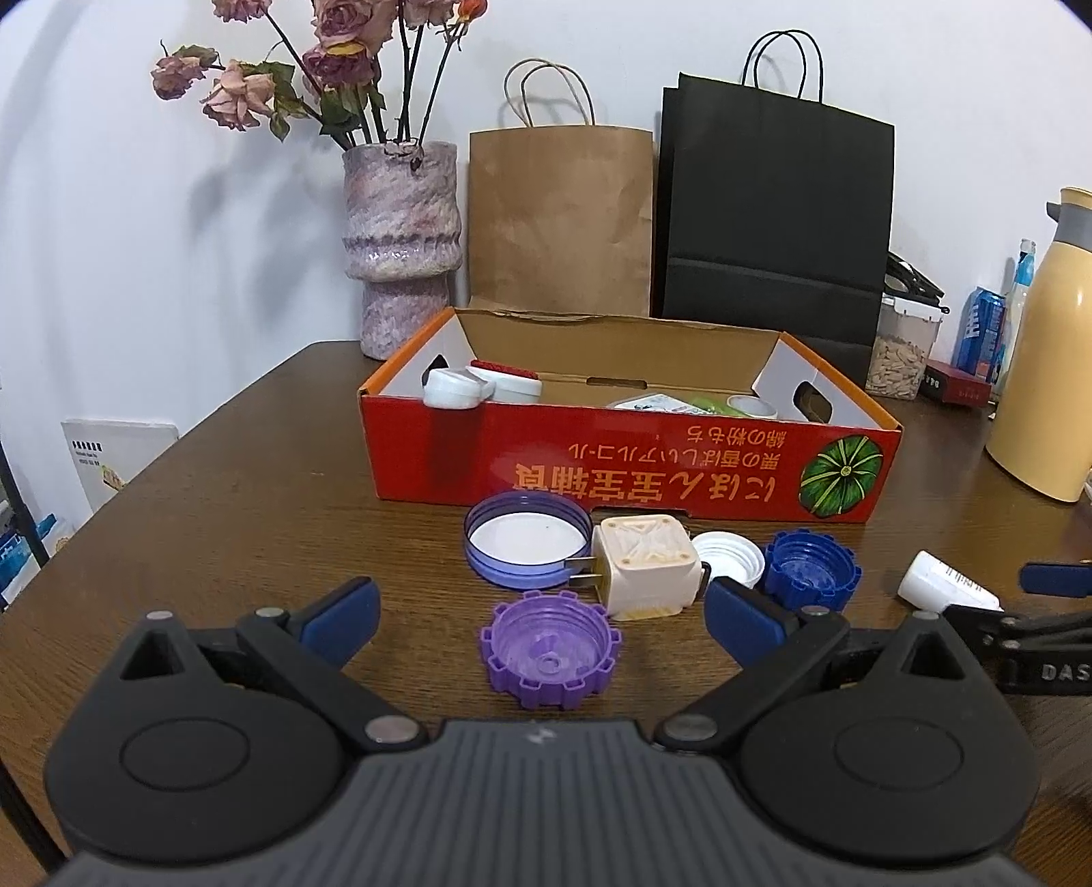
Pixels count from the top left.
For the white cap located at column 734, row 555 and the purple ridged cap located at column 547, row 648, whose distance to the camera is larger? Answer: The white cap.
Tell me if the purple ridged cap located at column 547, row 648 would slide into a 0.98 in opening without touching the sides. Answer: No.
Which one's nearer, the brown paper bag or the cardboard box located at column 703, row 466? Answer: The cardboard box.
